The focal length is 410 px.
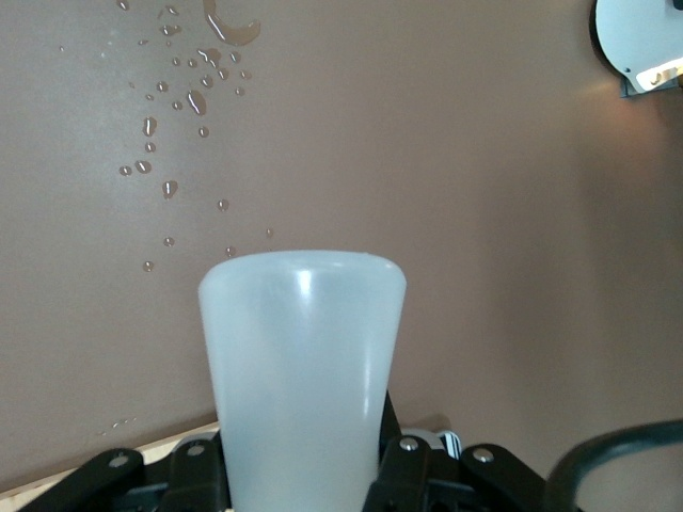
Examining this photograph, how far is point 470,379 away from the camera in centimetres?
51.4

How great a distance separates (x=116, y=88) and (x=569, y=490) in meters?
0.430

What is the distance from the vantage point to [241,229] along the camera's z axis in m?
0.411

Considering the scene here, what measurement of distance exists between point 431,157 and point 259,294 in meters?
0.400

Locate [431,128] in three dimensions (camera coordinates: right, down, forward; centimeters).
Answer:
(10.2, -15.1, 48.1)

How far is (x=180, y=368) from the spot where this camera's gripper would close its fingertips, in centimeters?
27.9

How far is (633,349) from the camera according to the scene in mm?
614

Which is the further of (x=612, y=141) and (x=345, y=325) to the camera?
(x=612, y=141)

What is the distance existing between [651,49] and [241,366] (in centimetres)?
64.0

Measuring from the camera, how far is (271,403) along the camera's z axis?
122 mm

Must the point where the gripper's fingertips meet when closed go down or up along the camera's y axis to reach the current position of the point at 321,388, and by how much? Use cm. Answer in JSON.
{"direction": "up", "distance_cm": 2.1}

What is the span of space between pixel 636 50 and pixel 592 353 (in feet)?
1.337

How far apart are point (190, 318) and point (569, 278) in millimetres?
488

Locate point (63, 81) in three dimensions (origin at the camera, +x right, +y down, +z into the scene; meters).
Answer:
(-0.243, -0.153, 0.355)

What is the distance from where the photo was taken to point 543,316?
55.0 cm

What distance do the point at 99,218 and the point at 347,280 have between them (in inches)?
12.99

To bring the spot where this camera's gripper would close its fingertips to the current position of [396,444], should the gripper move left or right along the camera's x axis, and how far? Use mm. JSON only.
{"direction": "right", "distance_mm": 26}

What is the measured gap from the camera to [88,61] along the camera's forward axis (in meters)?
0.360

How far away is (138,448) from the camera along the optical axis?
1.249ft

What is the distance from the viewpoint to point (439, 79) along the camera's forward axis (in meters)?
0.482

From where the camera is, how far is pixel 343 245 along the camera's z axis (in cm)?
44.9

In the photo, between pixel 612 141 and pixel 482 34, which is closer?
pixel 482 34

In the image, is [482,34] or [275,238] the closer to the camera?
[275,238]

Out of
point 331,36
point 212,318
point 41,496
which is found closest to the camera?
point 41,496

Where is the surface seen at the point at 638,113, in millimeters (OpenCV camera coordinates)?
(431, -211, 598)

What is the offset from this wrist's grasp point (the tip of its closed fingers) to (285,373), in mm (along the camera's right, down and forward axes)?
(-7, -25, -41)

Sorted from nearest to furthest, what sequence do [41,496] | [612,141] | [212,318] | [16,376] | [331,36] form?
[41,496] → [212,318] → [16,376] → [331,36] → [612,141]
